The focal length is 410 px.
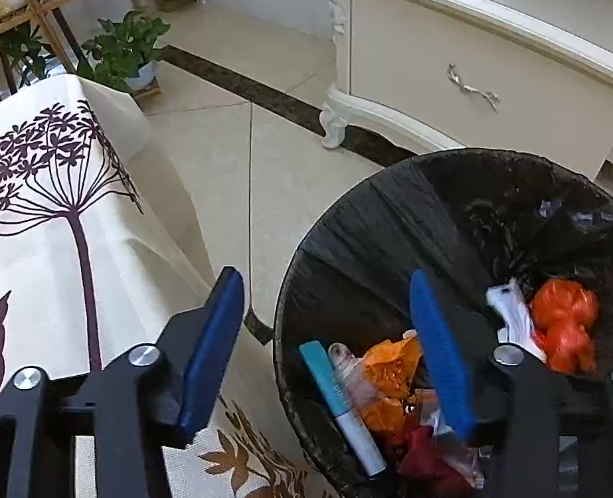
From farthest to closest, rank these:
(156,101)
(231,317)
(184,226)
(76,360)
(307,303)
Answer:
(156,101) → (184,226) → (307,303) → (76,360) → (231,317)

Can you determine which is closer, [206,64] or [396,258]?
[396,258]

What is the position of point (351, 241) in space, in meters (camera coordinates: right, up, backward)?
(0.030, 0.005, -0.271)

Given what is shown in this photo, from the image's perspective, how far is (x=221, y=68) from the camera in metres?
1.40

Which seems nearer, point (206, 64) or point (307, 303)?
point (307, 303)

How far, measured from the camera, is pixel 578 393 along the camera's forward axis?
70 millimetres

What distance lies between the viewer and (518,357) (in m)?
0.08

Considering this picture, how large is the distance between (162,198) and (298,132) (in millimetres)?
794

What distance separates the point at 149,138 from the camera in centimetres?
40.1

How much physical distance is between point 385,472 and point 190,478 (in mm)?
150

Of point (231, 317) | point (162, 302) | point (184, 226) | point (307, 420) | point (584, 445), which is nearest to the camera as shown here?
point (584, 445)

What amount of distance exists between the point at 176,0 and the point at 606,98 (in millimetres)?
2013

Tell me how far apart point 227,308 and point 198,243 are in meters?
0.44

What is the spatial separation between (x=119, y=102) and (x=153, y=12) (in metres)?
1.85

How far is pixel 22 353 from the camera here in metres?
0.14

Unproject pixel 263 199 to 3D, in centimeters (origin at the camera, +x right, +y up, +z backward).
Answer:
(-10.9, 12.3, -102.6)

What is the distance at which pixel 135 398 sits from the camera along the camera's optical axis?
0.07 metres

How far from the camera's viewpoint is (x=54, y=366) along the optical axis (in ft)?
0.45

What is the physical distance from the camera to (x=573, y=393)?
70 millimetres

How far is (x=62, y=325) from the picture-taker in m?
0.15

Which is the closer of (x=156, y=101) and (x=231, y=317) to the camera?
(x=231, y=317)

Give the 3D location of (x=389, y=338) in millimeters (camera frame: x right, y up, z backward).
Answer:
(55, -63, -273)

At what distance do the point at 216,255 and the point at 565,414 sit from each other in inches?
36.14
